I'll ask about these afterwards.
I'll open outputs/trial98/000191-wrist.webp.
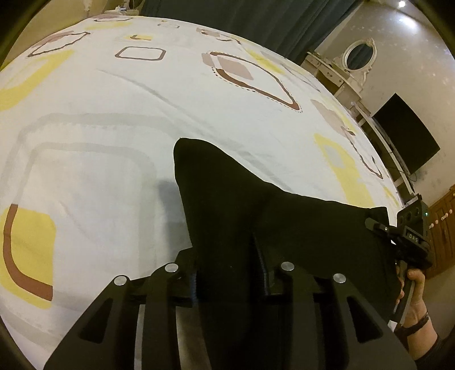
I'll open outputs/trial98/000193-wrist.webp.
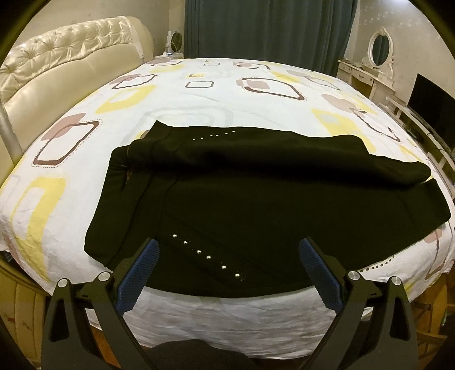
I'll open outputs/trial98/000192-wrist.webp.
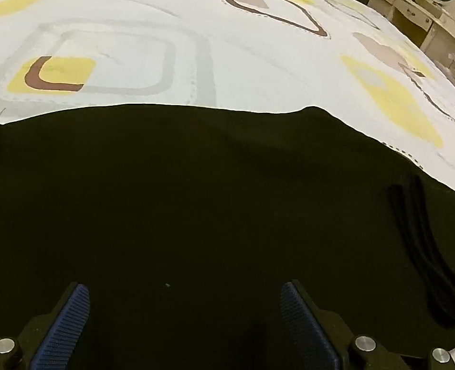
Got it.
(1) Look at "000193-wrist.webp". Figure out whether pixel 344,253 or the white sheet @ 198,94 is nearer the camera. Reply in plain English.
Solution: Pixel 344,253 is closer to the camera.
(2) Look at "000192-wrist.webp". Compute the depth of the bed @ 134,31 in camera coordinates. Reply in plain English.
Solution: I'd estimate 13.2 inches.
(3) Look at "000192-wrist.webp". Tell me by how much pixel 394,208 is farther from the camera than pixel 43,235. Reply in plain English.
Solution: Depth difference is 4.1 inches.
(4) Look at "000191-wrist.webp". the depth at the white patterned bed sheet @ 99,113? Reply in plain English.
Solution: Looks like 5.6 inches.
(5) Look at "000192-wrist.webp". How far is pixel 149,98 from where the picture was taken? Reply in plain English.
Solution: Approximately 9.9 inches.
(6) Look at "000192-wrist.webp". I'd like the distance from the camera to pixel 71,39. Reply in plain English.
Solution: Roughly 11.6 inches from the viewpoint.
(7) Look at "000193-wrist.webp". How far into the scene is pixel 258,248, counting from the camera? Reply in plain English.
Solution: Estimated at 7.0 inches.
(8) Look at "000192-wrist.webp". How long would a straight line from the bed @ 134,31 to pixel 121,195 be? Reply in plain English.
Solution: Roughly 10.9 inches in a straight line.
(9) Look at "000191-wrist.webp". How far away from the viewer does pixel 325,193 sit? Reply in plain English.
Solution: It's roughly 9.3 inches from the lens.
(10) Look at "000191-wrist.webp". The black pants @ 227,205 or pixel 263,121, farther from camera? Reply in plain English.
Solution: Probably pixel 263,121.
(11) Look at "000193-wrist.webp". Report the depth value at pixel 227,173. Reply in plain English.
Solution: That's 9.7 inches.
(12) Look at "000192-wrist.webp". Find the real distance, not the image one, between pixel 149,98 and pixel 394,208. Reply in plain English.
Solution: 9.6 inches
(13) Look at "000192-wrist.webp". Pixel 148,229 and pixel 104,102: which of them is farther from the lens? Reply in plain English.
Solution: Pixel 104,102 is deeper.
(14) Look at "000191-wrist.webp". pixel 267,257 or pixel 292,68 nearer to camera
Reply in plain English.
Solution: Pixel 267,257 is nearer the lens.
